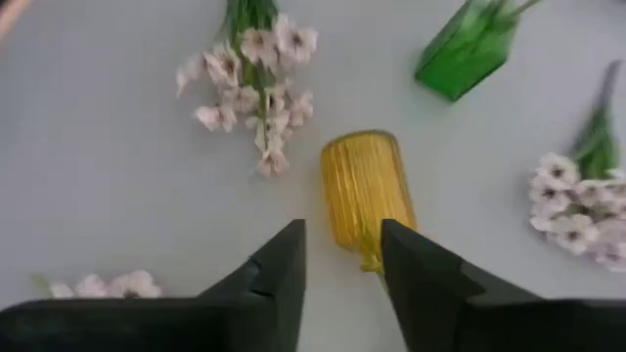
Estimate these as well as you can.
**Scanning the photo from top to bottom, which of the yellow vase near (368, 198) or the green vase near (466, 53) would you reach first?**
the green vase

**From the camera's view, which side of the yellow vase near (368, 198) should you push, right or left, to slide it toward the green vase near (466, 53)?**
left

**If this photo were mirrored left to right, would the green vase near (466, 53) end up on the left half?**
yes

